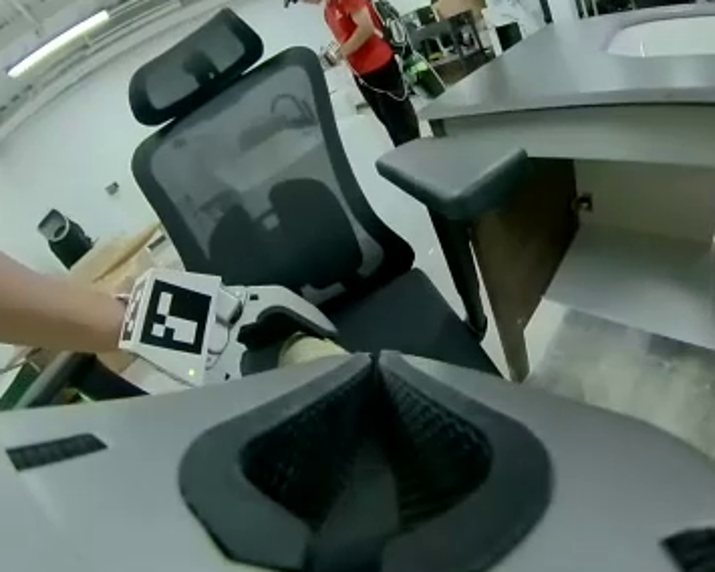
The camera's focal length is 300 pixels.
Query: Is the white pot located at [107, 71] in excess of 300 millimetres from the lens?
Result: not in this picture
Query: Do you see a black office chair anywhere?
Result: yep
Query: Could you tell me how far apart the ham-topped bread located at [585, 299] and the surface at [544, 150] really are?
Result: not in frame
